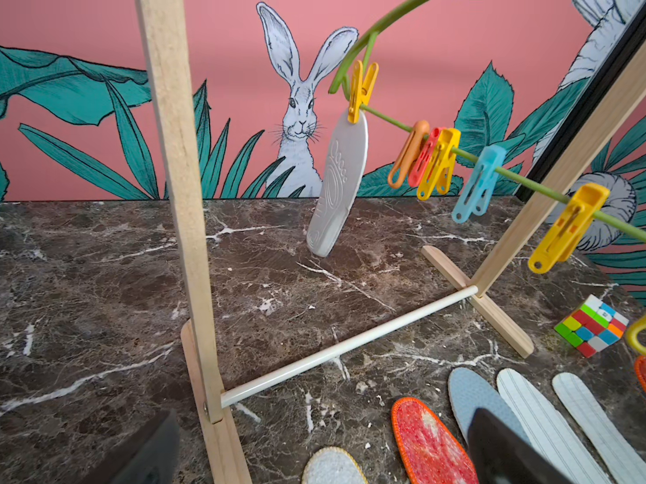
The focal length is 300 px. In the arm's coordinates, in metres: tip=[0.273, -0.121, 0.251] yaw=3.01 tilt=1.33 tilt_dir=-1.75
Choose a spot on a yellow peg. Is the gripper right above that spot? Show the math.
Yellow peg: at (361, 89)
Going straight down, the gripper lands: below the picture
Offset right in the picture ~ 0.040 m
Offset up in the picture ~ 0.302 m
Picture right, in the arm's axes = (cos(yaw), sin(yaw)) = (cos(3.01), sin(3.01)) = (-0.991, 0.131)
Picture up, in the arm's axes = (-sin(yaw), cos(yaw)) = (-0.131, -0.991)
Move = offset right * picture right + offset up * picture up = 0.040 * (-0.991, 0.131) + 0.302 * (-0.131, -0.991) = (-0.079, -0.294) m
Goal = tip + move = (0.273, -0.121) + (-0.079, -0.294) = (0.194, -0.415) m
Length of the move = sqrt((-0.079)**2 + (-0.294)**2) = 0.304 m
Lined up (within 0.02 m)? 0.304 >= 0.02, so no
